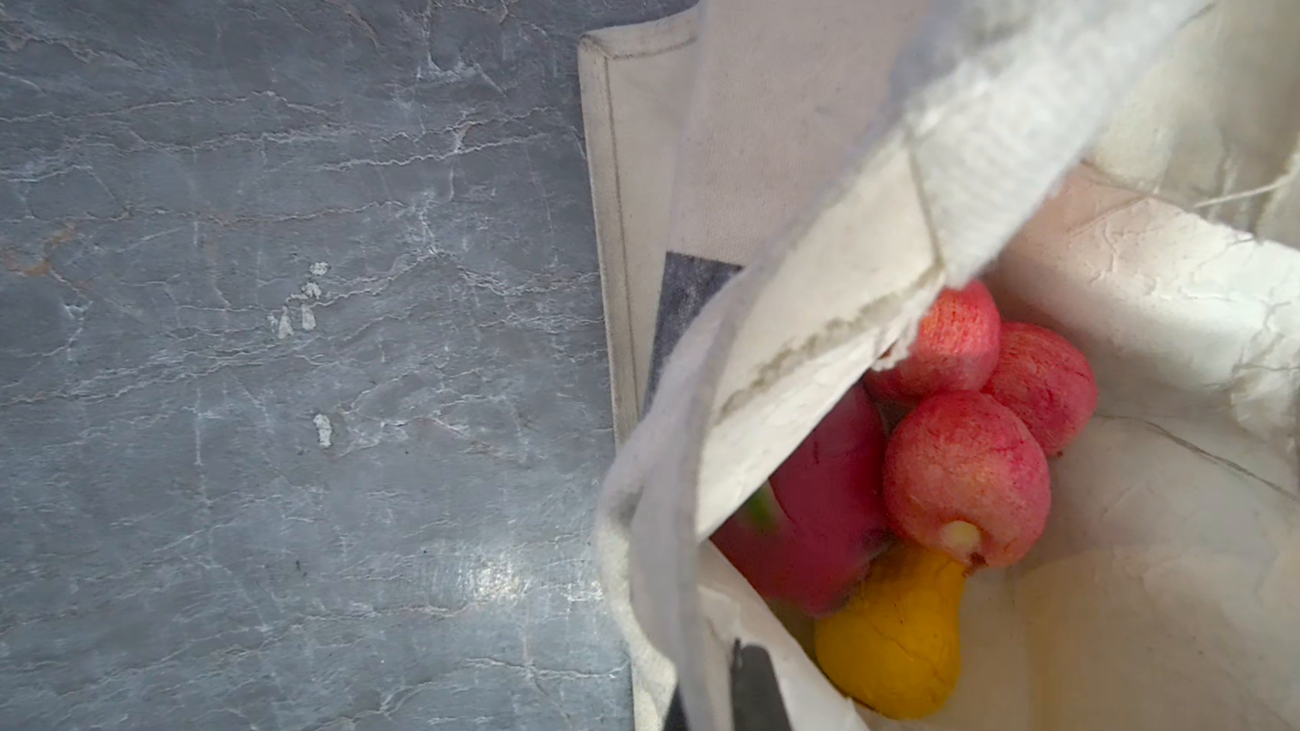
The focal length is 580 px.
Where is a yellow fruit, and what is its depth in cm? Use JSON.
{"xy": [889, 647], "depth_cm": 22.9}
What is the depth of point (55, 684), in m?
0.259
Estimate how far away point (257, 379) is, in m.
0.260
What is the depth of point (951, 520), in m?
0.202
